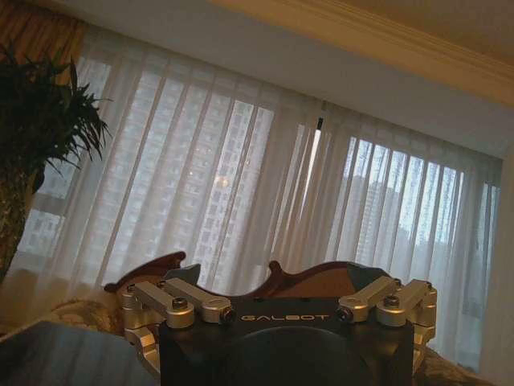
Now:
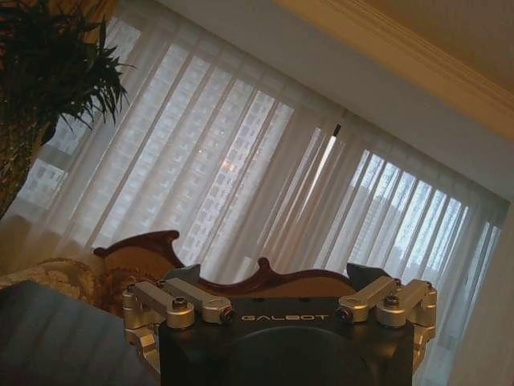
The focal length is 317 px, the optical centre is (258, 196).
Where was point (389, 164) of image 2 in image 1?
[377, 146]
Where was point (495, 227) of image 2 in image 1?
[493, 186]
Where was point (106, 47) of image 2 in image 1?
[79, 85]
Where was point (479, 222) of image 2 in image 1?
[477, 184]
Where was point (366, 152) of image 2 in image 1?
[353, 139]
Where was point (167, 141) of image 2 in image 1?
[156, 167]
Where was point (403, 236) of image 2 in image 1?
[406, 214]
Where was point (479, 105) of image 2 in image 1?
[451, 71]
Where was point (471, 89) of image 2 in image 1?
[441, 57]
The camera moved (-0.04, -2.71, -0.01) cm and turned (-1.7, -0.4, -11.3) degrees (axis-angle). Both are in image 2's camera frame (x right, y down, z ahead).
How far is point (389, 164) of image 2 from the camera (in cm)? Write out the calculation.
Match in image 1: (377, 146)
Lens distortion: small
With the camera's turn undone = (377, 146) rotated by (1.7, 0.4, 11.3) degrees = (388, 161)
Shift in y = 161 − 164 = -3 px, too small to triangulate
Estimated depth ≈ 276.0 cm
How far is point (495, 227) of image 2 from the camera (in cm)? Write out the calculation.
Match in image 1: (493, 186)
Lens distortion: small
With the camera's turn undone = (493, 186) rotated by (1.7, 0.4, 11.3) degrees = (495, 223)
Shift in y = 223 − 227 = -4 px, too small to triangulate
Estimated depth ≈ 290.9 cm
